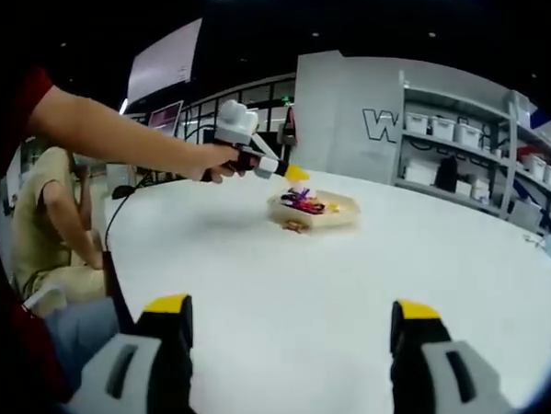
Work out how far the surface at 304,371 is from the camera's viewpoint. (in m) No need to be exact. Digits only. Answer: 0.10
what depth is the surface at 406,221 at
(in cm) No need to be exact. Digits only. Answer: 42
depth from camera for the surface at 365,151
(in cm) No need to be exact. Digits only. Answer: 115
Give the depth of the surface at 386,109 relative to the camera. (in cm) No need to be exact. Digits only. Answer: 205
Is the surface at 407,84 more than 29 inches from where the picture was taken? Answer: yes
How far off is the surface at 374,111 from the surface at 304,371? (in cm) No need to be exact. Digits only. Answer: 282
